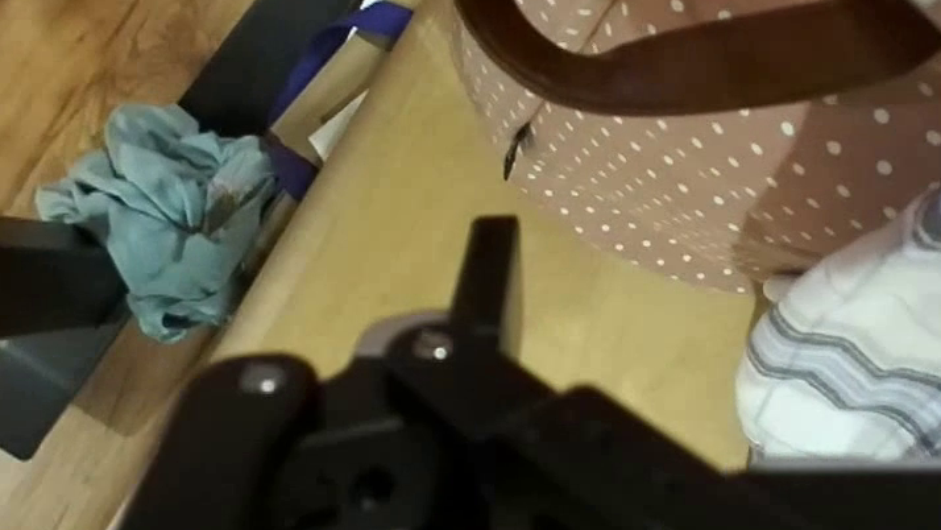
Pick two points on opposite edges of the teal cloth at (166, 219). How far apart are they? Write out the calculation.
Actual size: about 15.9 cm
Opposite edges: (118, 270), (246, 137)
Apparent size = sqrt((246 - 118)^2 + (270 - 137)^2) = 185 px
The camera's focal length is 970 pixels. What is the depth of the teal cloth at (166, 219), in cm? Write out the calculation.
Distance = focal length * actual size / apparent size = 970 * 15.9 / 185 = 83.4 cm
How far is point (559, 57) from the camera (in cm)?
24.1
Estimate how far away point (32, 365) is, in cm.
89.1
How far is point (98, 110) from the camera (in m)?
1.014
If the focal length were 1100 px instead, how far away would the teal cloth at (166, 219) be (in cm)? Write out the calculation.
Distance = focal length * actual size / apparent size = 1100 * 15.9 / 185 = 94.5 cm
